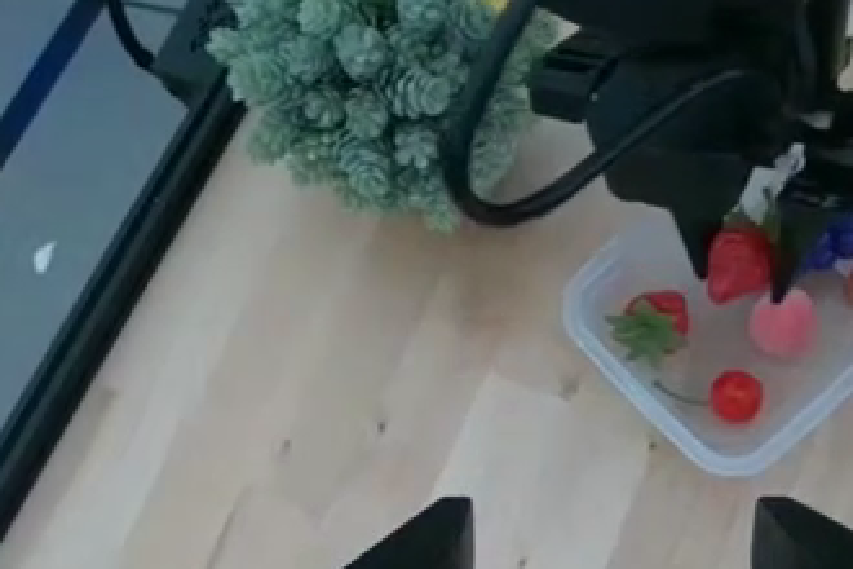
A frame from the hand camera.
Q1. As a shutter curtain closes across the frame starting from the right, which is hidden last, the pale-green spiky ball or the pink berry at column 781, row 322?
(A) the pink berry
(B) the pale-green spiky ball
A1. (B)

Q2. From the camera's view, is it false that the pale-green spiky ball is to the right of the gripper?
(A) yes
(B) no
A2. (A)

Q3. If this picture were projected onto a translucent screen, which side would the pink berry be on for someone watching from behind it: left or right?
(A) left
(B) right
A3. (A)

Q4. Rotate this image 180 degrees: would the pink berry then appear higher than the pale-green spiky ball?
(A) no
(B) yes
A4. (B)

